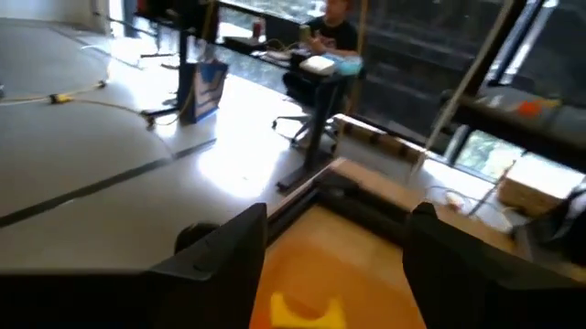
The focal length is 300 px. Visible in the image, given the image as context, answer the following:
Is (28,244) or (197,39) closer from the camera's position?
(28,244)

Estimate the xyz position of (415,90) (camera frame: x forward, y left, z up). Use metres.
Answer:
(2.896, -1.171, 0.753)

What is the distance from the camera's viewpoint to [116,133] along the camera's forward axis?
2051 mm

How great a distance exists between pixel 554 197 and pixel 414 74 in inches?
60.00

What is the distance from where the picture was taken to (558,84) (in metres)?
2.38

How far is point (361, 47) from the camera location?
1989 millimetres

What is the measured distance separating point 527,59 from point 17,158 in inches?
144.01

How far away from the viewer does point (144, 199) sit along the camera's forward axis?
1.57 meters

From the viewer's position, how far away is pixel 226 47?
5.973ft

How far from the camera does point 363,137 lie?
2.98 m

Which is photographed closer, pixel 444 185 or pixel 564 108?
pixel 564 108

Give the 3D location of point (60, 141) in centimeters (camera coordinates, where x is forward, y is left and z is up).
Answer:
(183.7, 147.2, 16.5)

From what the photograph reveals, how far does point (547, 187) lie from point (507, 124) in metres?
2.17

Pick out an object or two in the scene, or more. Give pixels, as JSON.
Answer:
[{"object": "yellow arch-shaped block", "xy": [280, 318]}]

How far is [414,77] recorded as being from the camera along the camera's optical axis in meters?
2.86

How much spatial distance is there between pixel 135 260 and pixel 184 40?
5.991 feet

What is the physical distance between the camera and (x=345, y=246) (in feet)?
1.19

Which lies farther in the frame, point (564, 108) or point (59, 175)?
point (59, 175)
